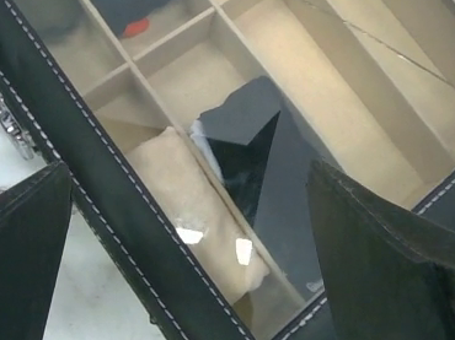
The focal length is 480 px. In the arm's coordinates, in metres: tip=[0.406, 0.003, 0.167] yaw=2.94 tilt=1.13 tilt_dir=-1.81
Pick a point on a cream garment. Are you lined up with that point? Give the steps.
Cream garment: at (170, 171)
Going straight down, the gripper lands at: (178, 197)
Error right in the image ≈ -0.004 m
Error up in the image ≈ 0.013 m
Image right, in the arm's axes = (cos(yaw), sin(yaw)) = (cos(2.94), sin(2.94)) = (-0.980, 0.200)
Image up, in the arm's axes = (-sin(yaw), cos(yaw)) = (-0.200, -0.980)
Move = error right * image right + error up * image up = -0.004 * (-0.980, 0.200) + 0.013 * (-0.200, -0.980) = (0.001, -0.014) m
New position = tip + move = (0.406, 0.003) + (0.001, -0.014) = (0.407, -0.011) m
Distance to move = sqrt(0.001^2 + (-0.014)^2) = 0.014 m
Lined up (within 0.02 m)? 0.014 < 0.02, so yes
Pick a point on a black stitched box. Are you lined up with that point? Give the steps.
Black stitched box: at (224, 3)
Going straight down, the gripper lands at: (178, 197)
Error right in the image ≈ 0.026 m
Error up in the image ≈ 0.111 m
Image right, in the arm's axes = (cos(yaw), sin(yaw)) = (cos(2.94), sin(2.94)) = (-0.980, 0.200)
Image up, in the arm's axes = (-sin(yaw), cos(yaw)) = (-0.200, -0.980)
Move = error right * image right + error up * image up = 0.026 * (-0.980, 0.200) + 0.111 * (-0.200, -0.980) = (-0.048, -0.104) m
New position = tip + move = (0.406, 0.003) + (-0.048, -0.104) = (0.358, -0.101) m
Distance to move = sqrt((-0.048)^2 + (-0.104)^2) = 0.115 m
Lined up (within 0.02 m)? 0.115 >= 0.02, so no
